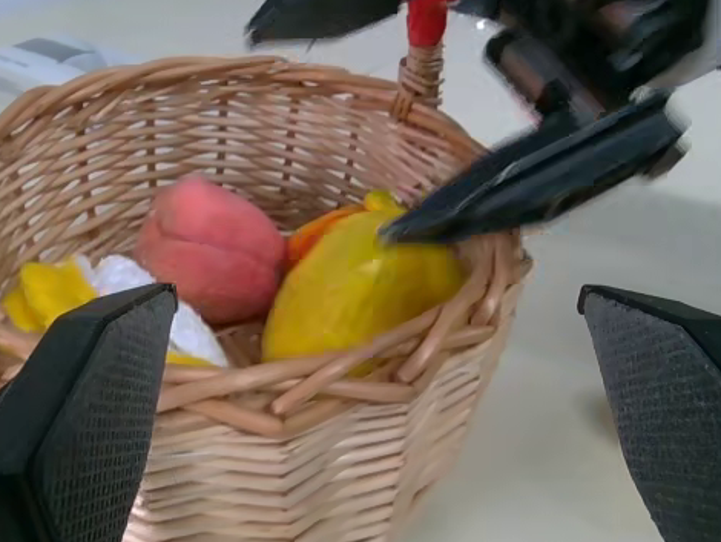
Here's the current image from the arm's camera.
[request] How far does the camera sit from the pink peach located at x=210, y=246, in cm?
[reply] 24.4
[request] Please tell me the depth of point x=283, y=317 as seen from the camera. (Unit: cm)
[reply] 21.9
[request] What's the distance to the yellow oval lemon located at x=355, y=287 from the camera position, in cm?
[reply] 20.4
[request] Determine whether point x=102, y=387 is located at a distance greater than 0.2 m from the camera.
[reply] nope
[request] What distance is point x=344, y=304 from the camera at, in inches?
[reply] 8.0
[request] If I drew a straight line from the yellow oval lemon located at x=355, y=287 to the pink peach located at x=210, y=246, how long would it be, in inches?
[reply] 2.9
